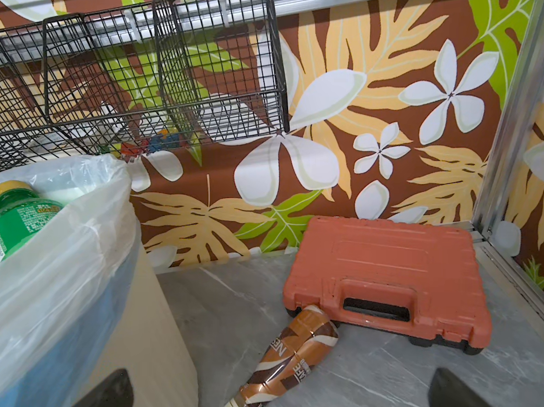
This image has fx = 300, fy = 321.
Estimate the straight-line distance from the gripper tips to the yellow cap at (x=10, y=184).
(a) 16 cm
(b) 30 cm
(b) 30 cm
Quick one: lateral offset from the jaws to the green bottle at (x=25, y=212)?
(a) left by 19 cm
(b) right by 19 cm
(a) left by 19 cm
Operator question: is the brown bottle at (x=305, y=342) on the right of the gripper?
(a) Yes
(b) No
(a) Yes
Distance from the jaw tips to the green bottle at (x=25, y=212) along the approach axis?
(a) 10 cm
(b) 7 cm
(c) 5 cm
(d) 14 cm
(d) 14 cm
